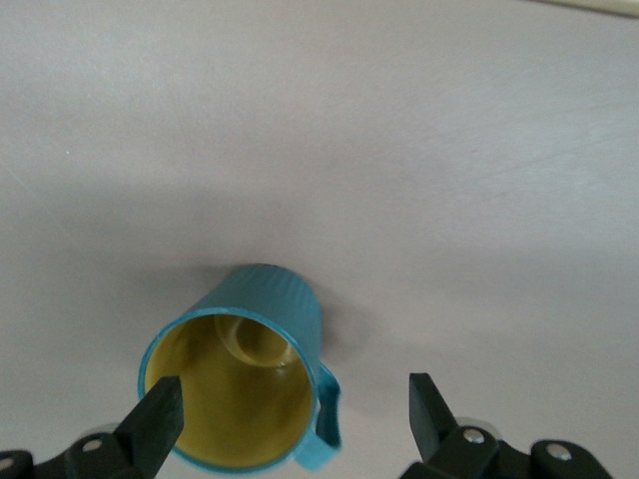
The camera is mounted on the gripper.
camera range to the teal cup at <245, 385>: 23.8 cm
the teal cup at <245, 385> distance from the point at <287, 318>: 8.5 cm
the point at <570, 396> distance to camera: 26.3 cm
nearer to lens (the point at <287, 318> / the point at <541, 84>): The point at <287, 318>
